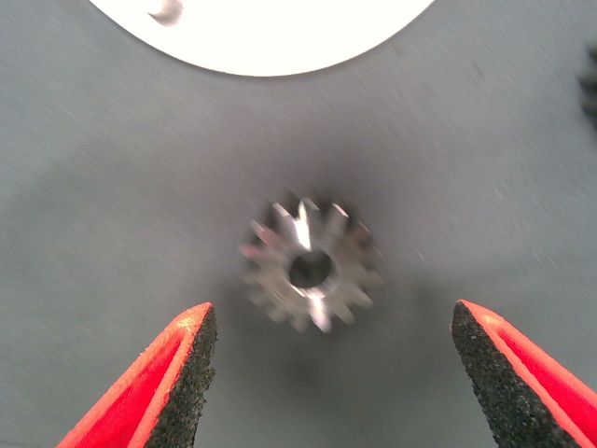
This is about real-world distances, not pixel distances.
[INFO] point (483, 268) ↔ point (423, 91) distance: 7.0 centimeters
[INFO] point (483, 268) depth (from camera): 13.6 centimeters
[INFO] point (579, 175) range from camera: 12.4 centimeters
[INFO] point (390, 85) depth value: 11.6 centimeters
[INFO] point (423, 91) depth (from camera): 11.6 centimeters
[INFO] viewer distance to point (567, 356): 14.8 centimeters
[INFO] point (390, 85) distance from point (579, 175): 7.5 centimeters
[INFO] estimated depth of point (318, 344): 14.7 centimeters
